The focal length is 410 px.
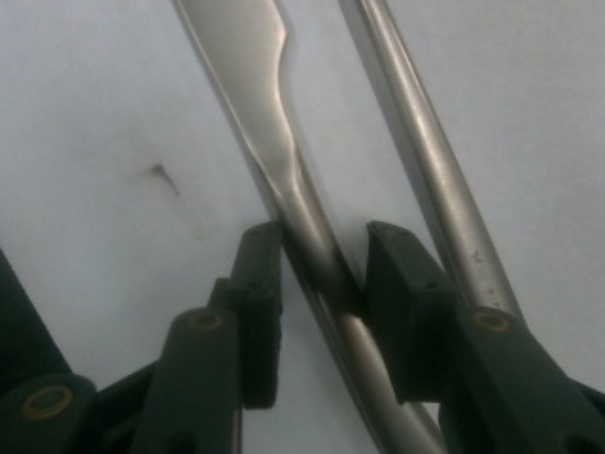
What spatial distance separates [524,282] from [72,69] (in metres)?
0.132

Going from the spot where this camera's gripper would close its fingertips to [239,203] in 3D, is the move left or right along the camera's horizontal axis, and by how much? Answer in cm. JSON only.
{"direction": "left", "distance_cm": 2.2}

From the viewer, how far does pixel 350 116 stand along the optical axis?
0.349 feet

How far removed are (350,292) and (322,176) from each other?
0.032 meters

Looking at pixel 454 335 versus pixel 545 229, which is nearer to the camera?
pixel 454 335

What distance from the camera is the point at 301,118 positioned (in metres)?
0.105

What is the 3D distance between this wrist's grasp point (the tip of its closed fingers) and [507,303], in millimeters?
53

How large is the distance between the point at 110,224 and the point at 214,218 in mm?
27

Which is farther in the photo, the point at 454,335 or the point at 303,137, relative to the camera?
the point at 303,137

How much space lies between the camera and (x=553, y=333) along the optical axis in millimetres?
119

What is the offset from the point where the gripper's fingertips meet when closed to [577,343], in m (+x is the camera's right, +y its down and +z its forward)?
(0.074, 0.027, 0.008)

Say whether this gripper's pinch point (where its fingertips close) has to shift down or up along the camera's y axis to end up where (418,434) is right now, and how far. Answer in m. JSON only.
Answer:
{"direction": "down", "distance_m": 0.043}

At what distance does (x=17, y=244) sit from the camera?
10.4 cm

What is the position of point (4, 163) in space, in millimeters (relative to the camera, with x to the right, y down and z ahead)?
(-75, -16, 101)

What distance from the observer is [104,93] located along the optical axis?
10.0 centimetres

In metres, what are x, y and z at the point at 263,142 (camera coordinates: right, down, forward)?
(-0.010, -0.022, 0.105)

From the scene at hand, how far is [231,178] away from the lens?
0.106 m

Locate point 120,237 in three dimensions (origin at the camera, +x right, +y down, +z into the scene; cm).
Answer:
(-4.8, 0.3, 10.6)

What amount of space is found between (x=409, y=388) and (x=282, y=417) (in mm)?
55

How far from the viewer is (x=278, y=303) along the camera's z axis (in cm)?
7.7

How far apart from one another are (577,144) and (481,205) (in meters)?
0.030

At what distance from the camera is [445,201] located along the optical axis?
0.363ft

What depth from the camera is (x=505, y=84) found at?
108 millimetres

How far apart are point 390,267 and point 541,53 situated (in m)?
0.075

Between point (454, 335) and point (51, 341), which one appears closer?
point (454, 335)
